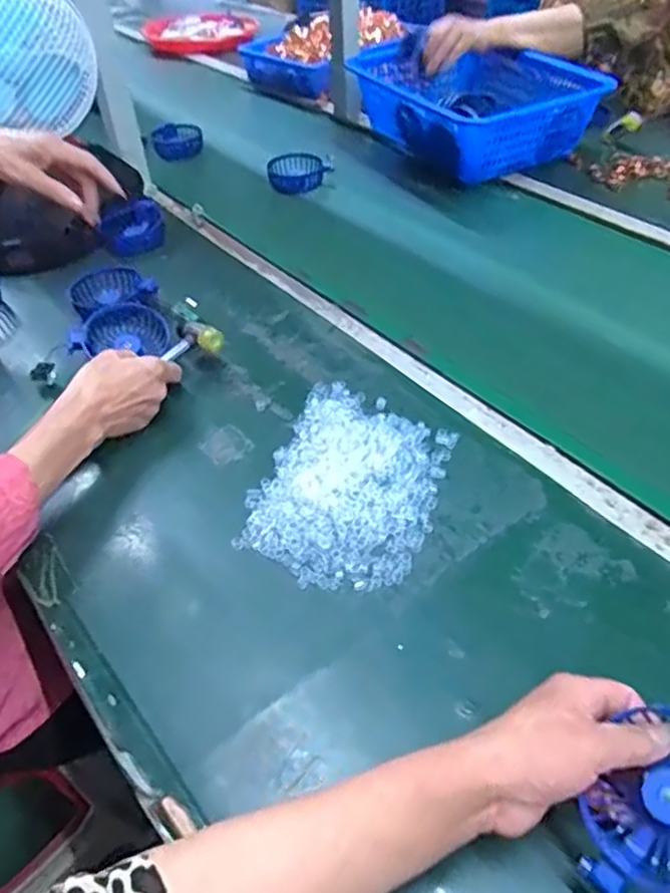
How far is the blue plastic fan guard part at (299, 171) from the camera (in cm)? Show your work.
Edges: (267, 173), (333, 169)
Physical size ≈ 10.6 cm
Apparent size = sqrt((333 - 267)^2 + (173 - 169)^2) = 66 px
Focal length ≈ 680 px
Distance = focal length * physical size / apparent size = 680 * 10.6 / 66 = 109.2 cm
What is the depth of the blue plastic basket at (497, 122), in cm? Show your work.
Edges: (345, 66), (617, 84)
Physical size ≈ 44.9 cm
Apparent size = sqrt((617 - 345)^2 + (84 - 66)^2) = 273 px
Distance = focal length * physical size / apparent size = 680 * 44.9 / 273 = 111.8 cm
